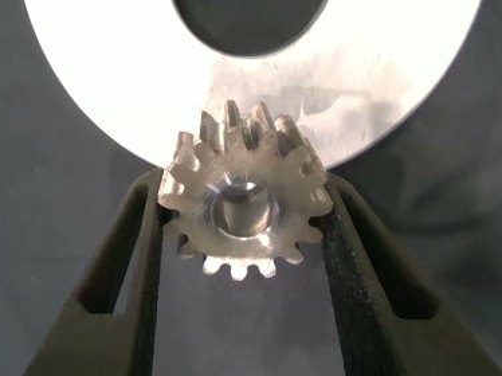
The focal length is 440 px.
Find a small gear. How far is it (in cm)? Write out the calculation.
Position in the image: (246, 176)
Opposite edges: (179, 235), (310, 148)
Size in the image = √((310 - 179)² + (235 - 148)²) = 157 px
Actual size ≈ 3.9 cm
Distance = focal length × actual size / size in the image = 440 × 3.9 / 157 = 10.9 cm
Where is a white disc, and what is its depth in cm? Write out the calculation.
Position in the image: (350, 78)
Opposite edges: (50, 61), (450, 61)
Size in the image = 450 - 50 = 400 px
Actual size ≈ 13.2 cm
Distance = focal length × actual size / size in the image = 440 × 13.2 / 400 = 14.5 cm
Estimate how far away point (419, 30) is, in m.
0.140
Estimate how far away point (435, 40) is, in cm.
14.1
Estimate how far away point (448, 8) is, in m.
0.137
